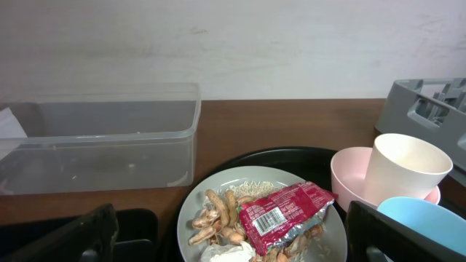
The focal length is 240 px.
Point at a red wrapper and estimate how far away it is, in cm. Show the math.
Pixel: (277, 217)
Edge pixels: (278, 191), (301, 233)
Span in pixels = √((301 - 278)² + (233 - 191)²) = 48 px
Physical span ≈ 5.0 cm
Depth = focal length · physical span / span in pixels = 240 · 5.0 / 48 = 25.0 cm
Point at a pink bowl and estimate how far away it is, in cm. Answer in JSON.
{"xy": [350, 160], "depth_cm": 34.2}
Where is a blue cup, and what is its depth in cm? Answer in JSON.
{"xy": [423, 215], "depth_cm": 21.0}
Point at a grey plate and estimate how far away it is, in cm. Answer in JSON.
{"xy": [231, 177], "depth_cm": 33.8}
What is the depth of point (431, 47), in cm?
58.7
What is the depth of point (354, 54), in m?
0.58
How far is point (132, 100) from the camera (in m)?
0.44
